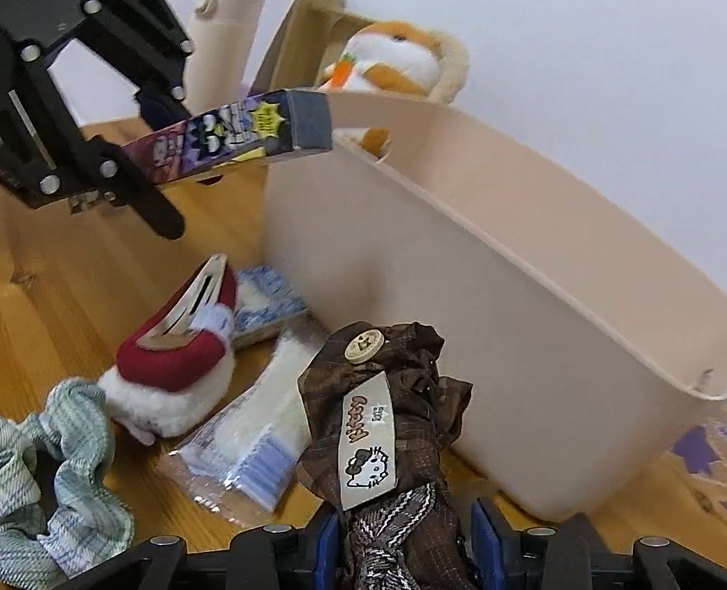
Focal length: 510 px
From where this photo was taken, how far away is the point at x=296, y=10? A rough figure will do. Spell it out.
Six hundred twenty-one millimetres

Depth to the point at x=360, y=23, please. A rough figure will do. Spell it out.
Six hundred seventeen millimetres

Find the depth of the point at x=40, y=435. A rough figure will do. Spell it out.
One hundred seventy-five millimetres

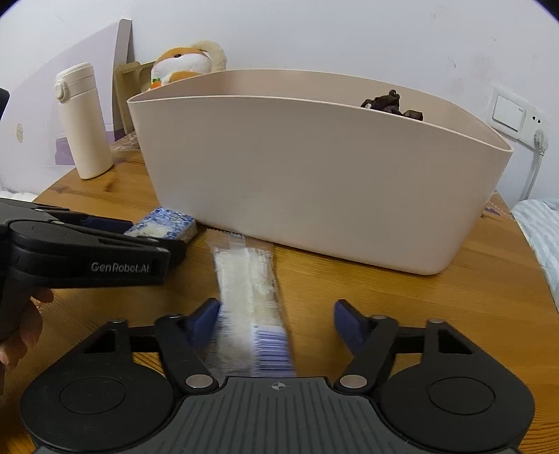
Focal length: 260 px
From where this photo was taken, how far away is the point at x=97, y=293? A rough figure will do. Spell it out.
One hundred seventy-one millimetres

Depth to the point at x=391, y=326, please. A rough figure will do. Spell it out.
Eighty-six millimetres

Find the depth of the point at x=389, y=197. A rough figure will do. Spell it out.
One hundred thirty-nine millimetres

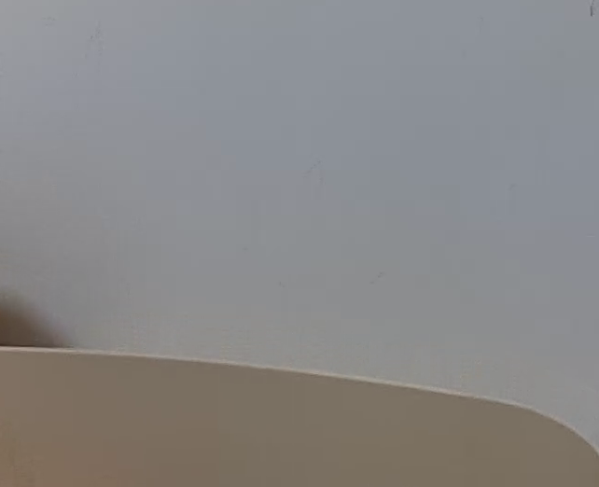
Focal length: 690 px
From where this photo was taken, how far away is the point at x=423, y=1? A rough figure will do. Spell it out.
Three hundred fifty-nine millimetres

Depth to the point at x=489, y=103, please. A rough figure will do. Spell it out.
Three hundred sixty-five millimetres

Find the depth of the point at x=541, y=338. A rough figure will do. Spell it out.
Three hundred ninety-one millimetres

